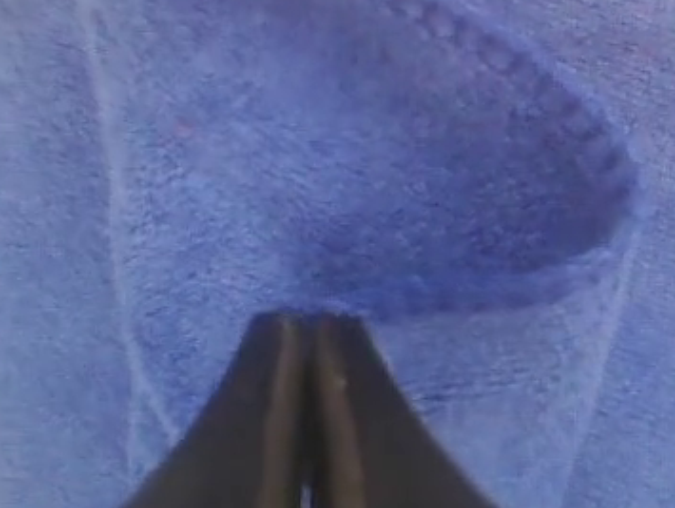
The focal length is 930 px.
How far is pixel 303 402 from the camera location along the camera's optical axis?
0.328 feet

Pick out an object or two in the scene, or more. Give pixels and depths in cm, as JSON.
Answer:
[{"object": "stitched hem", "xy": [461, 31], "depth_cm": 14.2}]

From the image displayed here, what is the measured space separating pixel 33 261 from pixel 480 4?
3.61 inches

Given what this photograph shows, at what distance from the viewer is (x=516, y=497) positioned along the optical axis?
158mm

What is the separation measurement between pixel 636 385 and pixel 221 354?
67 millimetres

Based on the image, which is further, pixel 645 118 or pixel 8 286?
pixel 8 286

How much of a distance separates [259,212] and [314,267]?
0.01 m

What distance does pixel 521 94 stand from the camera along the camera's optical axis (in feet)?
0.47

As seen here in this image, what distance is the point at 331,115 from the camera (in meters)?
0.15

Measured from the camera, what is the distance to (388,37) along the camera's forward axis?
14.4cm

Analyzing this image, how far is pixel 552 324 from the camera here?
150mm

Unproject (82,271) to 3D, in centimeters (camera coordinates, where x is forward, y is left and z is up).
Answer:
(16.9, 4.6, -0.3)

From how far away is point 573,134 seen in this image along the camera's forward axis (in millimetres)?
144

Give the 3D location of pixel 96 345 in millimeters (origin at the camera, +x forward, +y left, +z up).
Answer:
(171, 44, -16)

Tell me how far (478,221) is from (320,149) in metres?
0.03

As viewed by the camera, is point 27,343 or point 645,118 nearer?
point 645,118

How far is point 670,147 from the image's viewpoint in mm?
144
